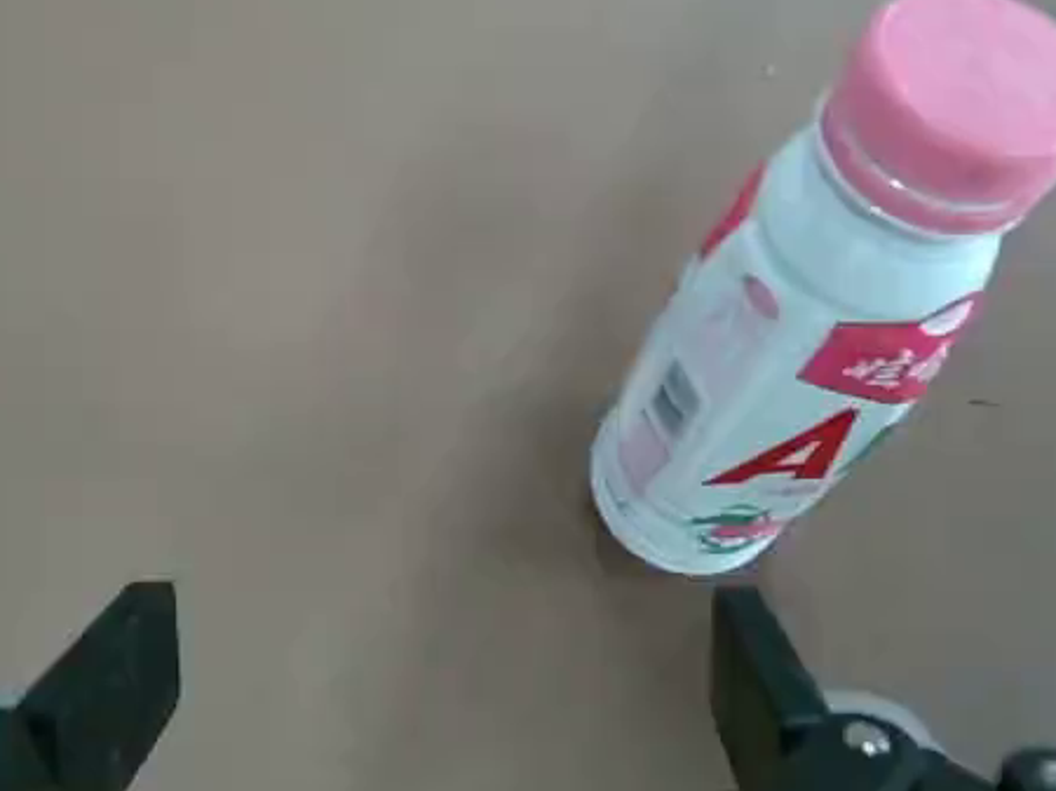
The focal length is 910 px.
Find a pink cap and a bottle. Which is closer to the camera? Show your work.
Pink cap: at (960, 109), depth ≈ 14.3 cm
Bottle: at (820, 303), depth ≈ 17.3 cm
Depths: 14.3 < 17.3
Answer: pink cap
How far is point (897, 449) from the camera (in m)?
0.333
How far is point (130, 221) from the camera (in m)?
0.356
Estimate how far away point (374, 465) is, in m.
0.314
